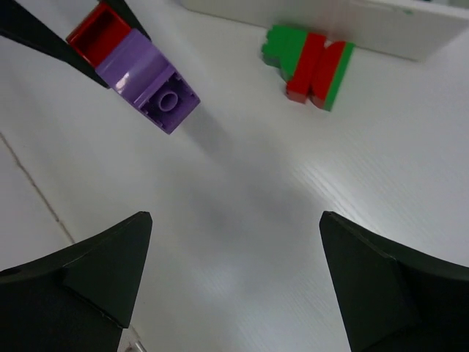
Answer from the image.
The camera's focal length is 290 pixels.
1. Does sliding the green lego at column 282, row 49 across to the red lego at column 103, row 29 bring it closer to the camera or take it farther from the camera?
Closer
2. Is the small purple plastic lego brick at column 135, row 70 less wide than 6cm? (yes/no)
Yes
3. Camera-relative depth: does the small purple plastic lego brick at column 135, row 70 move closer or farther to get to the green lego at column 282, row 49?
Farther
